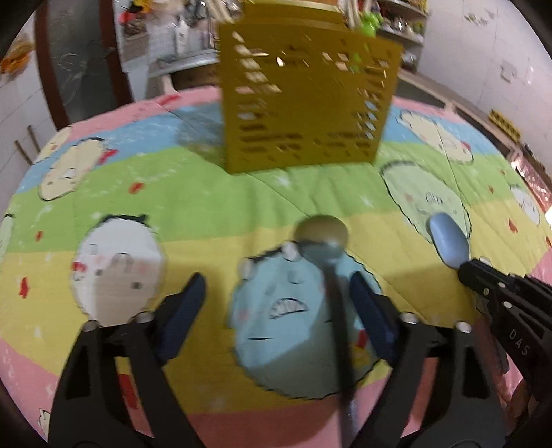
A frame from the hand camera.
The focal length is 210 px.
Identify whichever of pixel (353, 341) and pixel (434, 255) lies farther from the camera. Pixel (434, 255)
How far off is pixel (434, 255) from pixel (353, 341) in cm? 9.8 cm
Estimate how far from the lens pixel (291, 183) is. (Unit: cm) 17.6 cm
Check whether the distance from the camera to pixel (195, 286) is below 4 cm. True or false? False
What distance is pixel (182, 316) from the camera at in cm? 8.0 cm
